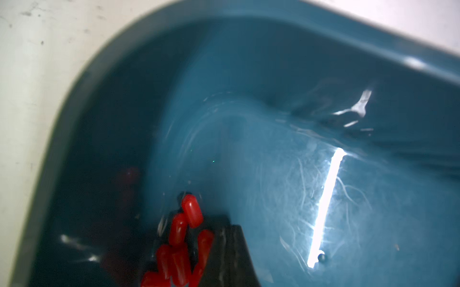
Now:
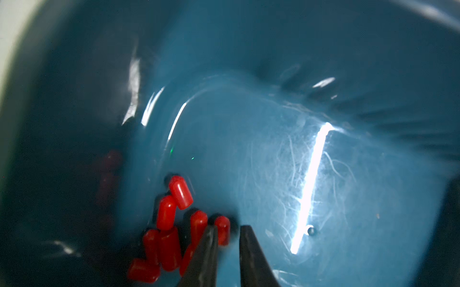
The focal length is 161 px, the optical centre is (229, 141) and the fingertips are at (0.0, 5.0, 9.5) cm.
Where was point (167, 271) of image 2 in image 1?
[176, 285]
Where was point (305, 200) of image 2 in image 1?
[316, 225]
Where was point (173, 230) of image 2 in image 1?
[184, 248]
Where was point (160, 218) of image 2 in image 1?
[172, 235]
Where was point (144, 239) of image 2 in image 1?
[157, 253]
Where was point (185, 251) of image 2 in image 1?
[194, 268]
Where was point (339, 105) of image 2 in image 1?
[351, 132]
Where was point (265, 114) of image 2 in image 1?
[274, 137]
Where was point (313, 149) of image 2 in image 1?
[325, 174]
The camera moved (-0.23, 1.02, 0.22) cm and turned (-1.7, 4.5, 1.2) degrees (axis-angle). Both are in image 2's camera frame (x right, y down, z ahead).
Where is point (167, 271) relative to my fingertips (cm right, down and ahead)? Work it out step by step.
Match in image 1: (176, 285)
Lens distortion: small, but non-square pixels can throw off triangulation
Depth by eye ≈ 9.0 cm
Right of the camera ≈ -3.5 cm
Down from the camera ≈ 6.8 cm
From the fingertips = (right, down, depth) - fingertips = (-3.5, 6.8, 9.0) - (0.0, 5.0, 9.5) = (-3.5, 1.8, -0.5) cm
Would closing now pinch that exact spot? maybe
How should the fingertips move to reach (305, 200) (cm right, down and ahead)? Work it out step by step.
Match in image 1: (316, 225)
Lens distortion: small
Corrected for the turn = (316, 225) rotated by (1.7, -4.5, -1.2) degrees = (301, 214)
Parallax in y = 214 - 200 = 14 px
Pixels from centre = 214 - 141 = 73 px
Depth = (focal length × move down - pixels from centre × move ahead) / parallax = (161 × 1.02 - 73 × 0.22) / 14 = (164.22 - 16.06) / 14 = 148.16 / 14 = 10.6 cm
Right of the camera ≈ 5.0 cm
Down from the camera ≈ 3.6 cm
From the fingertips = (right, down, depth) - fingertips = (5.0, 3.6, 10.6) - (0.0, 5.0, 9.5) = (5.0, -1.4, 1.1) cm
Would closing now pinch that exact spot? no
